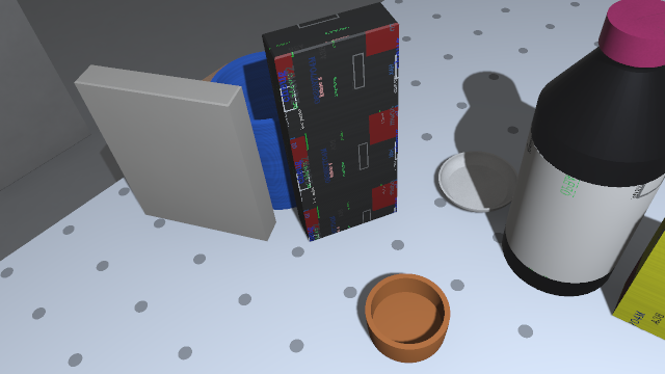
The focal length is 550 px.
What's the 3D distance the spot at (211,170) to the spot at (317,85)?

3.5 in

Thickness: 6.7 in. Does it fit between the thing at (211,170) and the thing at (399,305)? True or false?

False

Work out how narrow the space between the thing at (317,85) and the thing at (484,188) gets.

1.3 in

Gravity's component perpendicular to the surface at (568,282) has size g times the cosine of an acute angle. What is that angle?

89°

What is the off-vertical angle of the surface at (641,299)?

0°

